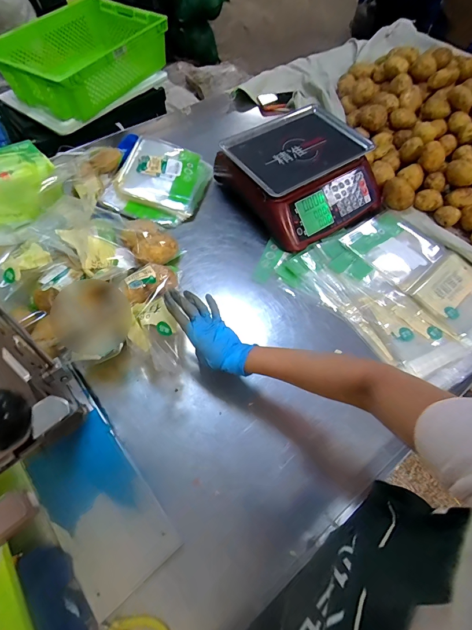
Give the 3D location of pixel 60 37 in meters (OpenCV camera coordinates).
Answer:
(-0.625, -0.985, 1.146)

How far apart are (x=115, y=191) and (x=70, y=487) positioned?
0.645 m

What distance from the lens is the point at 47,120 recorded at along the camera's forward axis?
1.075 m

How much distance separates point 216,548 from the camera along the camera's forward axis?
0.481 meters

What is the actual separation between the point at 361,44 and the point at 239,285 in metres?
0.946

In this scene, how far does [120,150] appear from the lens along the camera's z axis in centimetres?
84.1

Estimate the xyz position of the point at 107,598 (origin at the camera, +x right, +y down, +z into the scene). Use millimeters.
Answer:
(-180, 396, 451)

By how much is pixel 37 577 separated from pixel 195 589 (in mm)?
223

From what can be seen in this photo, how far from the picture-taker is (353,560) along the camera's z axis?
35.1cm

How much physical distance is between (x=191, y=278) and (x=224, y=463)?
390mm

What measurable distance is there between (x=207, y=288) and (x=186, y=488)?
39.7cm

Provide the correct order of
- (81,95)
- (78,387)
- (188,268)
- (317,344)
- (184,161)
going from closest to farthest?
(78,387), (317,344), (188,268), (184,161), (81,95)

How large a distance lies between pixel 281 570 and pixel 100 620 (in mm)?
255

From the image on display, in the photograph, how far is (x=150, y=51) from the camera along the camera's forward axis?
1.112 m

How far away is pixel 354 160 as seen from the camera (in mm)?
760

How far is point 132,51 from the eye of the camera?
1.060m

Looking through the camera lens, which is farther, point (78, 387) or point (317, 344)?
point (317, 344)

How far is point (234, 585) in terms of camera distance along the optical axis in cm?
45.8

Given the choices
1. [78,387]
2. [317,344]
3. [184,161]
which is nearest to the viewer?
[78,387]

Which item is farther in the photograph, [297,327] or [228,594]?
[297,327]

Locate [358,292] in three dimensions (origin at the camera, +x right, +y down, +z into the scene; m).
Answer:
(0.263, -0.049, 0.690)

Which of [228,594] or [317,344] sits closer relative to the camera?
[228,594]

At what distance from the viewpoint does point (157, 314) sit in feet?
1.920
